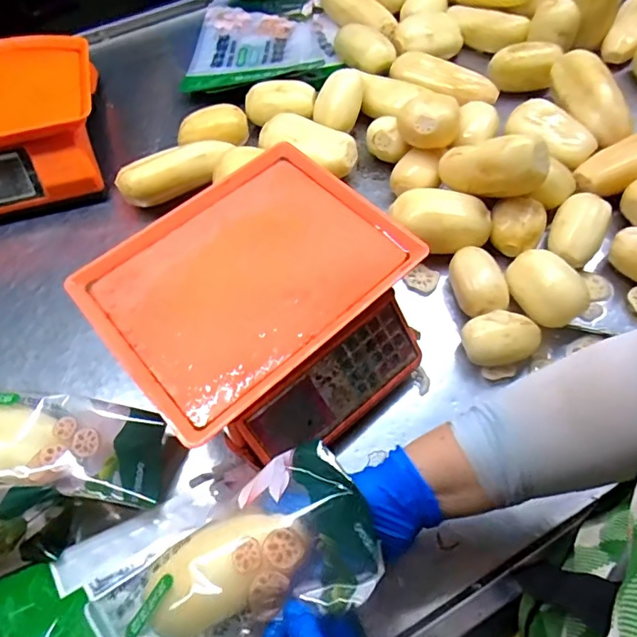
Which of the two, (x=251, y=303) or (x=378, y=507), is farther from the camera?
(x=251, y=303)

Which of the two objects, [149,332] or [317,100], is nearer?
[149,332]

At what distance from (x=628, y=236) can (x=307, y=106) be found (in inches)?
18.61

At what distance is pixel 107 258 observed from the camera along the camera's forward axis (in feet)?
1.68

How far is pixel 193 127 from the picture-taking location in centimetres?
71.3

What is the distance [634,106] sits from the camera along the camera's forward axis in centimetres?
80.7

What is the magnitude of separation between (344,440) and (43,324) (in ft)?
1.34

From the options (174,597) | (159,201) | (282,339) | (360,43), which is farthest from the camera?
(360,43)

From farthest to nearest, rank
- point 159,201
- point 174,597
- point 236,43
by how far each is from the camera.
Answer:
1. point 236,43
2. point 159,201
3. point 174,597

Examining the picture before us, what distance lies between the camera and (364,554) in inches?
15.13

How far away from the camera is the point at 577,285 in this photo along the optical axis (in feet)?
1.87

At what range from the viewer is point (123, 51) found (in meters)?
0.89

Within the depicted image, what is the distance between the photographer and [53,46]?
2.354 ft

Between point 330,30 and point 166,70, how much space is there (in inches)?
12.38

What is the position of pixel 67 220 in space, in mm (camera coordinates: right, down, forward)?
(-373, -147, 729)

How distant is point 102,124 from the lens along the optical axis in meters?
0.83

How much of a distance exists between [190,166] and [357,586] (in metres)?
0.55

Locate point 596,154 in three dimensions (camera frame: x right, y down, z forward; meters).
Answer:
(0.378, -0.225, 0.659)

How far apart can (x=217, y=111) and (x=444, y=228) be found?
37.8cm

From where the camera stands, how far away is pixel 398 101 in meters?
0.73

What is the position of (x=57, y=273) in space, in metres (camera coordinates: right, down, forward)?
(-0.346, -0.061, 0.654)

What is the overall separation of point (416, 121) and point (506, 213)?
6.47 inches
